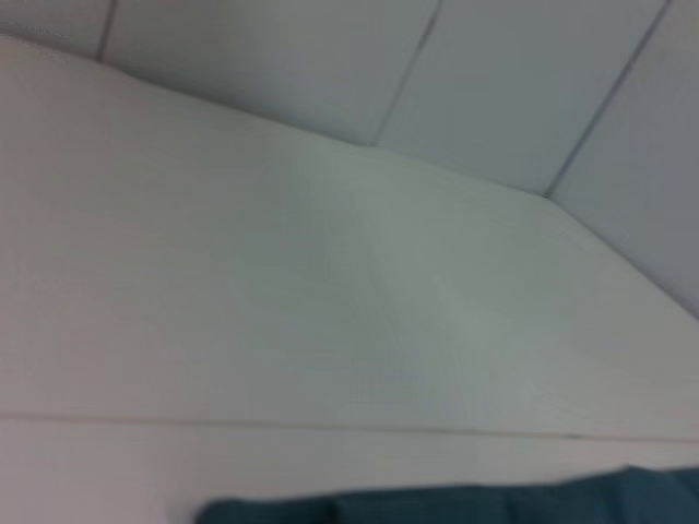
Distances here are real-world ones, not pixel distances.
1. Kindly provide the distance between the spot at pixel (95, 122) and the spot at pixel (331, 199).
24.8 cm
2. Between the spot at pixel (331, 199) and the spot at pixel (138, 397), which is nearer the lens?
The spot at pixel (138, 397)
3. I'm trying to figure out how much farther back the spot at pixel (412, 151) is than the spot at pixel (95, 122). Any idea?
38.8 cm
4. So which is further, the spot at pixel (193, 122) or the spot at pixel (500, 33)?
The spot at pixel (500, 33)
5. I'm wondering how far the spot at pixel (500, 33) is from the spot at pixel (412, 151).
20.6 cm
6. Estimate how far the spot at pixel (193, 122) lies from the spot at pixel (552, 341) in the physical scene.
44.7 cm
7. What depth would a depth sensor at the camera report for the spot at pixel (552, 341)?
65.4 cm
